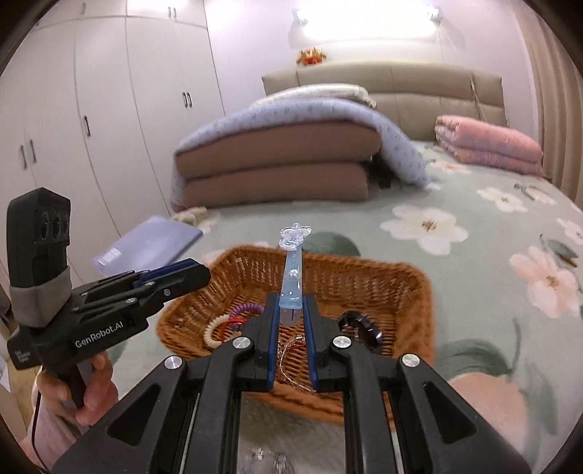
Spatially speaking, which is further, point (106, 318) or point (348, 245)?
point (348, 245)

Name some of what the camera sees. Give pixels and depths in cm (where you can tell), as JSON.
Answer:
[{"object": "pale blue hair clip", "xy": [291, 277], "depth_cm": 13.5}, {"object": "lavender blanket", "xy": [304, 111], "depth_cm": 50.6}, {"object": "red cord", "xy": [233, 321]}, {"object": "wicker basket", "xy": [408, 287], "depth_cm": 23.3}]

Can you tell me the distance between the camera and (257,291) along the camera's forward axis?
332 millimetres

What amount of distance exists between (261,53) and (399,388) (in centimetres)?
214.9

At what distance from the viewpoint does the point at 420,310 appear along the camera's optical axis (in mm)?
192

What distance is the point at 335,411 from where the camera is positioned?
12.7cm

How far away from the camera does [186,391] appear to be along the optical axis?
64 mm

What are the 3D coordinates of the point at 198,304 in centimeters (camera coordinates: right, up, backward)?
(-12.4, -8.3, -27.7)

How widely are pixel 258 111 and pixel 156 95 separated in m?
1.180

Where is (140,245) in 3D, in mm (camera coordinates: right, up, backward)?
(-365, -6, -458)

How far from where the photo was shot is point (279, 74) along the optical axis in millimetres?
1343

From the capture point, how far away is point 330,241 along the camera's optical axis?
0.432 metres

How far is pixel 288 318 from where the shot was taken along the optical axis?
121 mm

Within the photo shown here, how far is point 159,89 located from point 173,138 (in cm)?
39.8

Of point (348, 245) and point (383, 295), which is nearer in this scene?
point (383, 295)

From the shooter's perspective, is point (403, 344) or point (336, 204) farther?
point (336, 204)

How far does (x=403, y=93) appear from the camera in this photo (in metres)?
1.130

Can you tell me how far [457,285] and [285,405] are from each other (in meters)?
0.293
